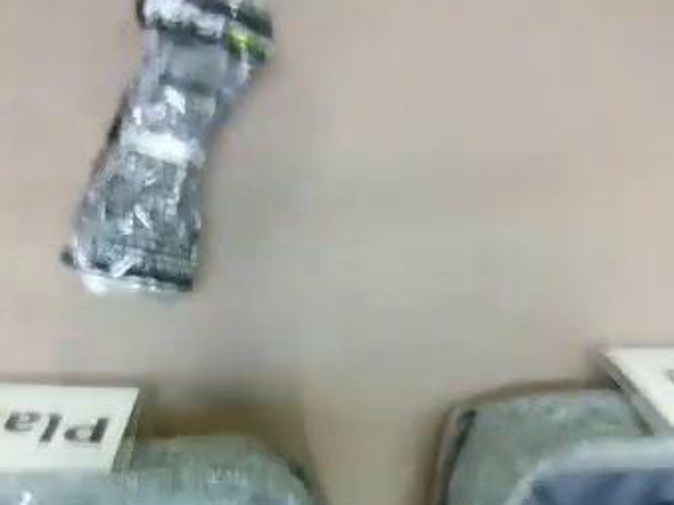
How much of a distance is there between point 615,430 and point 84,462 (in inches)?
7.85

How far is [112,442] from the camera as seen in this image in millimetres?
256

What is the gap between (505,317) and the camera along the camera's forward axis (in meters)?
0.33

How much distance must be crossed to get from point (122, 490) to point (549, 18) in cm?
28.4

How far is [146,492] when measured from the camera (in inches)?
8.80

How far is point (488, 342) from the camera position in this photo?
328mm

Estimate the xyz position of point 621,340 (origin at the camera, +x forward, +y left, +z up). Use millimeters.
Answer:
(337, -141, -40)

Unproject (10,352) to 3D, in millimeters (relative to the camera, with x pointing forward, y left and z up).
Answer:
(301, 146, -43)

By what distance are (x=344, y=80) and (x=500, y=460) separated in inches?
6.90

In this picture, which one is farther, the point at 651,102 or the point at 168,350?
the point at 651,102

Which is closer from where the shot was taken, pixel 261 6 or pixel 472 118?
pixel 261 6

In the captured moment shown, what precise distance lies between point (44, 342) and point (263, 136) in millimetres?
134

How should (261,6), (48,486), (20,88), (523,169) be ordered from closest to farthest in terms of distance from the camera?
(48,486) < (261,6) < (20,88) < (523,169)

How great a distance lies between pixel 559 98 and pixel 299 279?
0.500 ft

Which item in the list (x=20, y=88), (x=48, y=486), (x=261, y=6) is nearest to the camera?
(x=48, y=486)

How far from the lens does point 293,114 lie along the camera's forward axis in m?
0.32

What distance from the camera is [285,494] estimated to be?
8.77 inches

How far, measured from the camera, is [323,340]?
0.32 metres

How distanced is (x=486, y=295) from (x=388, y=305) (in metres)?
0.05

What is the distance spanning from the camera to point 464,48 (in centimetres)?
32.8

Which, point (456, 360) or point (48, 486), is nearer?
point (48, 486)

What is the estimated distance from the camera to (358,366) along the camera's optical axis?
0.32m

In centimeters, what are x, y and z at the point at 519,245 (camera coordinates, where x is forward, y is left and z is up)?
(33.0, -8.5, 0.5)
